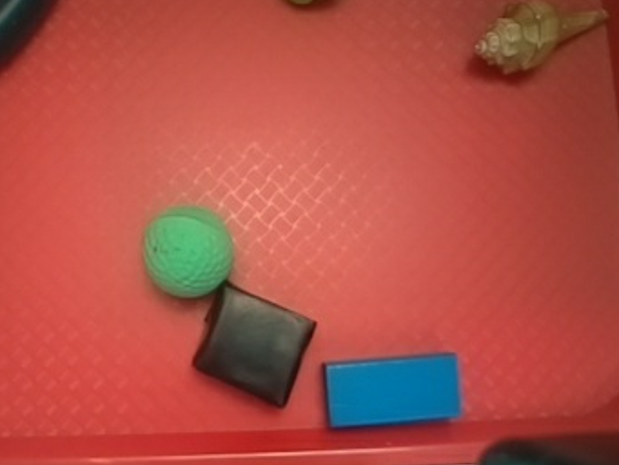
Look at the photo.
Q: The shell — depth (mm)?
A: 297 mm
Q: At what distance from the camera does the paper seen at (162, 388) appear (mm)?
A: no paper visible
